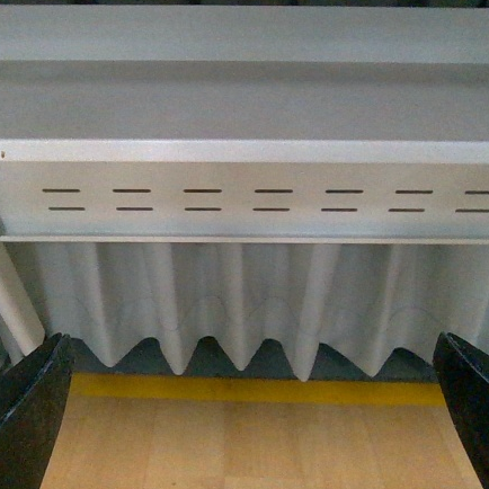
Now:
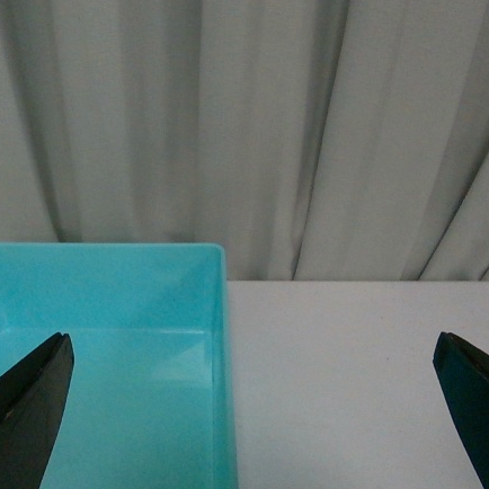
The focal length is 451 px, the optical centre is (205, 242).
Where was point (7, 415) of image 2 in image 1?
on the gripper
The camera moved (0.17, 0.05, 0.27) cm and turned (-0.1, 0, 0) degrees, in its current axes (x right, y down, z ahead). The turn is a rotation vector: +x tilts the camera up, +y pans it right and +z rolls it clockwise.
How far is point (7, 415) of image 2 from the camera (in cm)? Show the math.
Match in image 1: it moves with the camera, so can't triangulate
Depth by eye ≈ 7.3 cm
